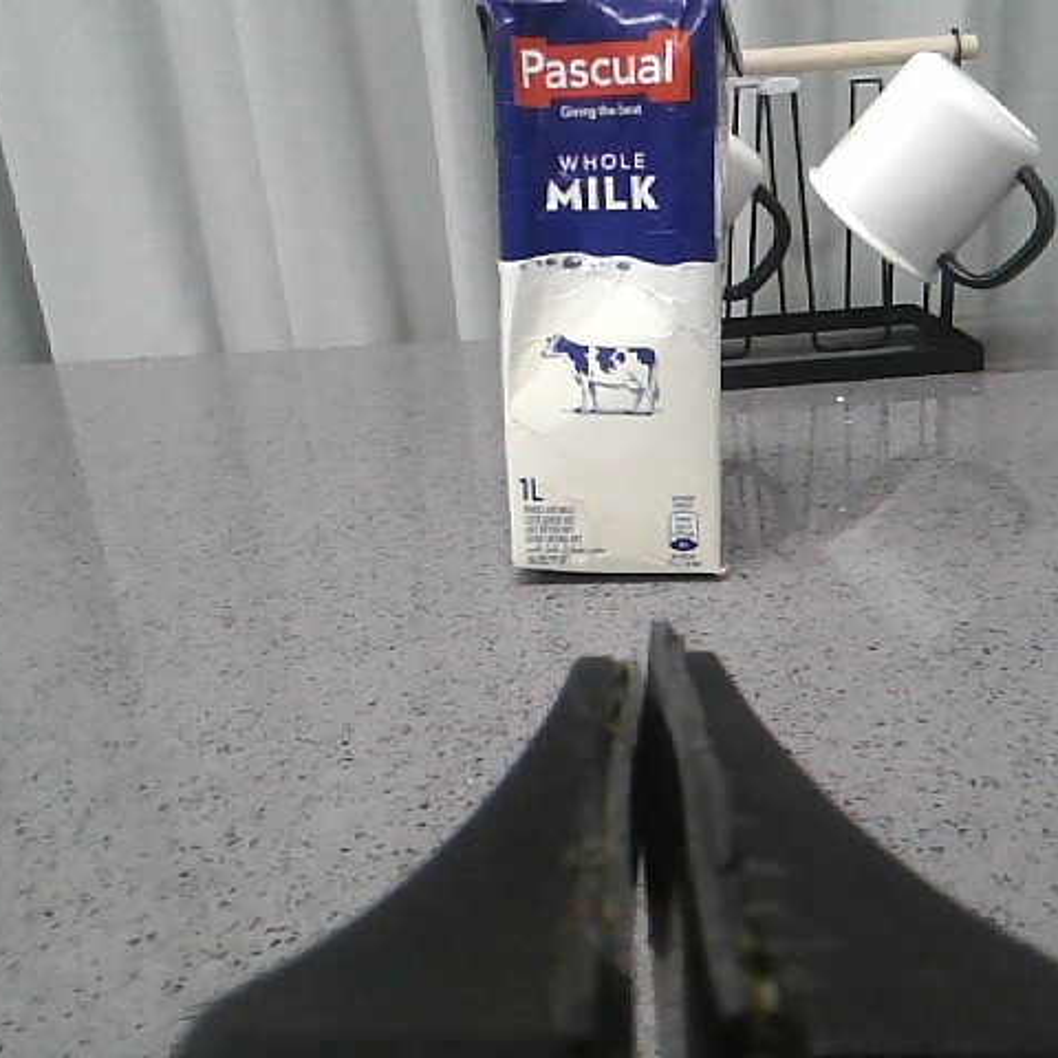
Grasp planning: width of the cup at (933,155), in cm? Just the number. 11.7
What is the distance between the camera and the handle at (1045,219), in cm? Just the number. 56.0
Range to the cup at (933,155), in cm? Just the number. 54.8
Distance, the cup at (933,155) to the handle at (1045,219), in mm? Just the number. 69
